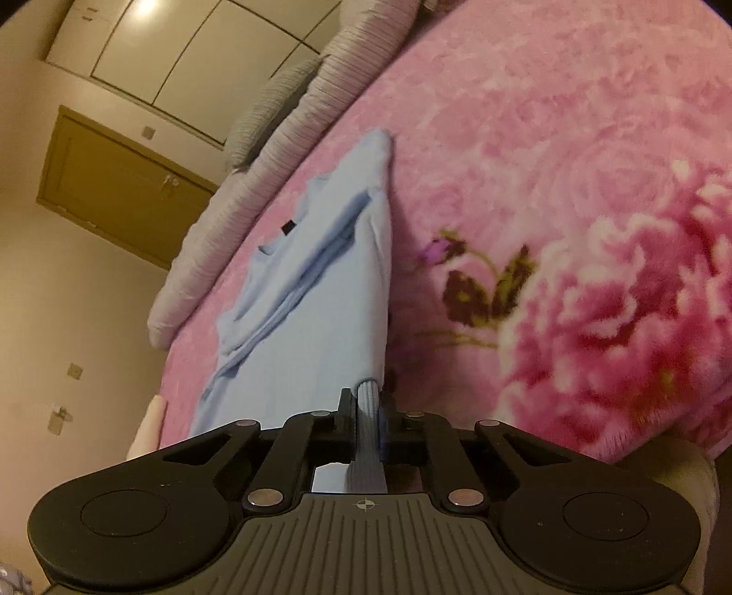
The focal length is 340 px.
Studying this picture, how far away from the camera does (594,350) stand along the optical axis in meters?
0.14

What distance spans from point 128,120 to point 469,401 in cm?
262.8

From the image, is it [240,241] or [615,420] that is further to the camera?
[240,241]

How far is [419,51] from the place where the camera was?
0.55m

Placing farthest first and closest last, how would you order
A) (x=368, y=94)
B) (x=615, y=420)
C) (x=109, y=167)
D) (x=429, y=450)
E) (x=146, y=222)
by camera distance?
(x=146, y=222) > (x=109, y=167) > (x=368, y=94) > (x=615, y=420) > (x=429, y=450)

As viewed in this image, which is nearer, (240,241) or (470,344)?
(470,344)

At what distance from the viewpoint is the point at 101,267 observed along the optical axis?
2004 millimetres

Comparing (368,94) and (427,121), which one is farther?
(368,94)

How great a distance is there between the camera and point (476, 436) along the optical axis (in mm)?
87

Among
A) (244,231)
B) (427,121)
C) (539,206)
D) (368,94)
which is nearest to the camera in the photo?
(539,206)

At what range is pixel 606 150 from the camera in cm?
16.1

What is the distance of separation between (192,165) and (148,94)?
0.65 metres

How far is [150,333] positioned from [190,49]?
1.76 m

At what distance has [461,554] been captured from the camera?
0.04m

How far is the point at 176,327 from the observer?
46.59 inches

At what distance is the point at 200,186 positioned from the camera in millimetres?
2092

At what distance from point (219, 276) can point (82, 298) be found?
1654 mm

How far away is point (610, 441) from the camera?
0.383ft

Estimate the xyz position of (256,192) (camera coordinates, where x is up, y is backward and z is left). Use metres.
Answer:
(0.337, -0.842, 0.294)

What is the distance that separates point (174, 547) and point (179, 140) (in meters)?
2.52

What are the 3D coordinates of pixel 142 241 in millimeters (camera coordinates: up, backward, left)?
(620, -2275, 1796)

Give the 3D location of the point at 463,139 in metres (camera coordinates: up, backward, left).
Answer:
(0.184, -0.307, -0.100)

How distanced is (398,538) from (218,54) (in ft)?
7.87
